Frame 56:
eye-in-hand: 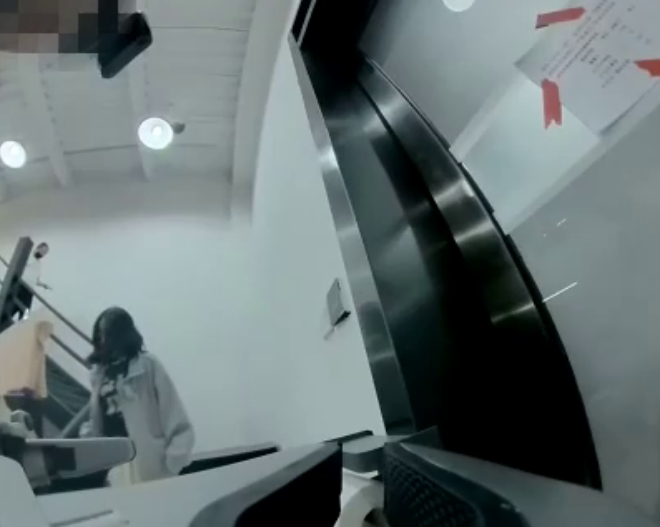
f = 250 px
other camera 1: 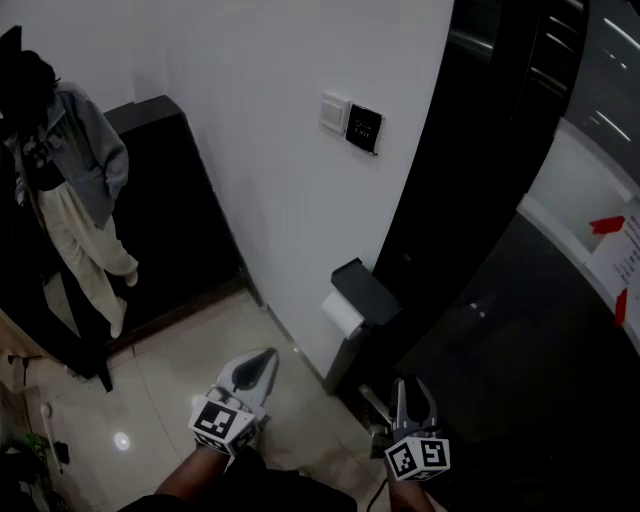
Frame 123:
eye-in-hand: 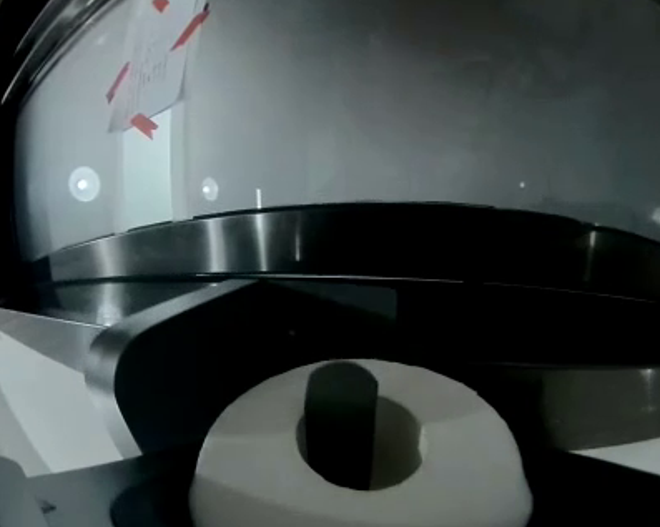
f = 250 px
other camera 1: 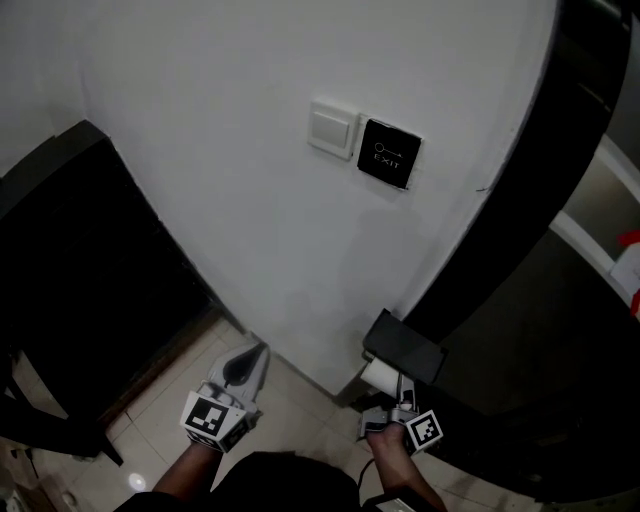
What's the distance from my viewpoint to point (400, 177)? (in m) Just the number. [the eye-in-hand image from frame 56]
0.6
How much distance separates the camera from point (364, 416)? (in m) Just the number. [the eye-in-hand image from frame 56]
0.4
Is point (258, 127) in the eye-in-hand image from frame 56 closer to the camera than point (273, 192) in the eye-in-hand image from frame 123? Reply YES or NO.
NO.
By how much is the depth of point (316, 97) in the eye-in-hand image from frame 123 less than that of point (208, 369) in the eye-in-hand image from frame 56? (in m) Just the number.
2.7
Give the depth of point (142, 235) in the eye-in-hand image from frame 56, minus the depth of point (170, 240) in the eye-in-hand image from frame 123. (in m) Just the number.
3.6
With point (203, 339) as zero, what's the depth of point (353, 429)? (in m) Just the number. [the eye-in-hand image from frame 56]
-2.8
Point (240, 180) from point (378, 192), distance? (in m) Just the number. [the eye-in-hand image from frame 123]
0.2
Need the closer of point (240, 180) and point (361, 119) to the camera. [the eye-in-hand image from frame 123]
point (361, 119)
